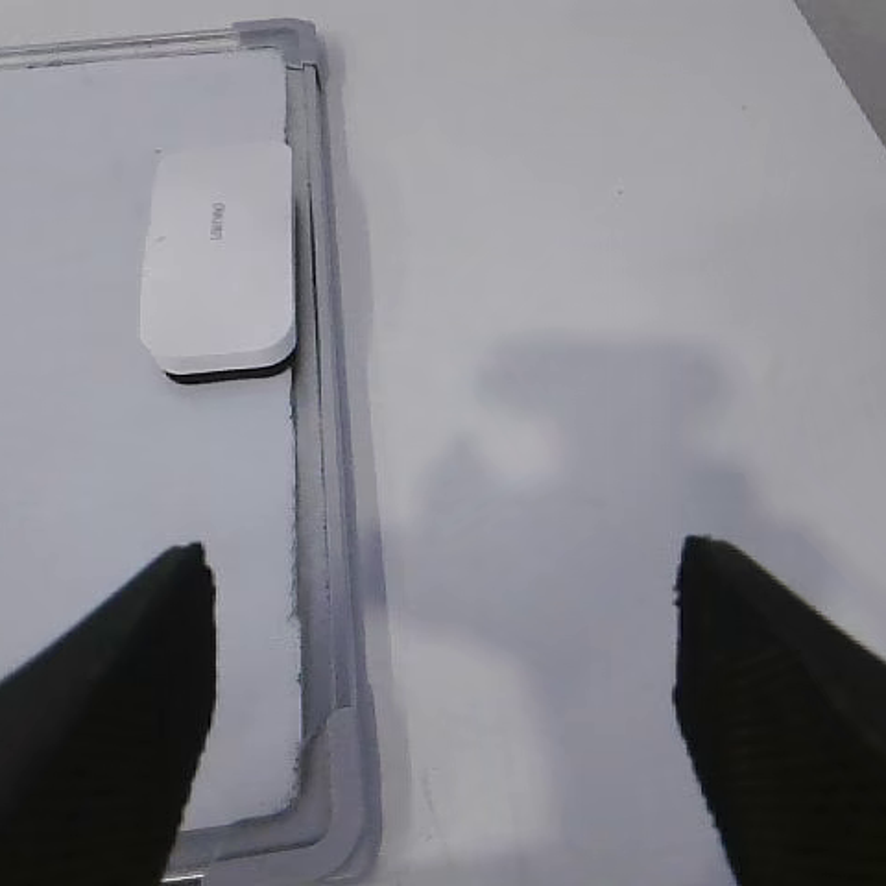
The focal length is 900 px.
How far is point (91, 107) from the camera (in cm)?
49.1
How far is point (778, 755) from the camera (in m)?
0.09
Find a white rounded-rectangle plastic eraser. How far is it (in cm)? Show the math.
Position in the image: (218, 253)
Endpoints: (145, 261), (292, 258)
Size in the image = √((292 − 145)² + (261 − 258)²) = 147 px
Physical size ≈ 6.1 cm
Depth = focal length × physical size / size in the image = 900 × 6.1 / 147 = 37.3 cm
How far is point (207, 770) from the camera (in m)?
0.28
